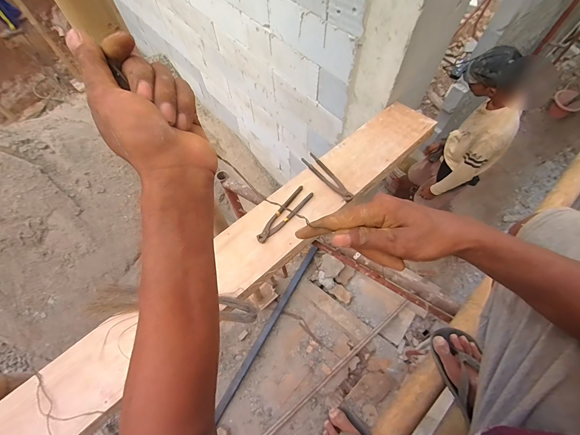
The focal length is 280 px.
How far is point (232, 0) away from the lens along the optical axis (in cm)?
164.2

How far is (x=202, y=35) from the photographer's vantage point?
2.277 m

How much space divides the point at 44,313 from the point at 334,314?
89.38 inches

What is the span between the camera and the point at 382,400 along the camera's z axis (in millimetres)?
2306

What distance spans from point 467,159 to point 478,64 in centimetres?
49.1

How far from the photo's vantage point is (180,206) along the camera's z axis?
0.227m

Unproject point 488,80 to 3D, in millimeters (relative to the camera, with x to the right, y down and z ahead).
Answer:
(926, -640, 1326)

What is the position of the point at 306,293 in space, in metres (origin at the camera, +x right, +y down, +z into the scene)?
(0.161, 0.724, 2.693)

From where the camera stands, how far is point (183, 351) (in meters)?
0.244

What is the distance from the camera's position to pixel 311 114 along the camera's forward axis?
1704 mm

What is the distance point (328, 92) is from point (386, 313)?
2025 mm

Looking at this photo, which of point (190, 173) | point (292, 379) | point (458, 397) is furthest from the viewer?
point (292, 379)

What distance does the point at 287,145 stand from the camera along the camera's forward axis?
2.284 meters

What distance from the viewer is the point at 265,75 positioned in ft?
6.107

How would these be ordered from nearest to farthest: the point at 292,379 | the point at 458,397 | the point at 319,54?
the point at 458,397 → the point at 319,54 → the point at 292,379

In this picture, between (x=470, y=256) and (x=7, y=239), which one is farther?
(x=7, y=239)

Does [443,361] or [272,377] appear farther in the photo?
[272,377]

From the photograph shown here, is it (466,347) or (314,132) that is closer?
(466,347)

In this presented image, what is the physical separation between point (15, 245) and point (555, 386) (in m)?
2.838

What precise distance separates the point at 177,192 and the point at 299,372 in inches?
103.57

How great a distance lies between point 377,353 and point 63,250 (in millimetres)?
2633

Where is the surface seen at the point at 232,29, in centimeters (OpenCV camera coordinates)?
(-37.0, -121.4, 183.4)

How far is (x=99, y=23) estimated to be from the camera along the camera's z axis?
377mm
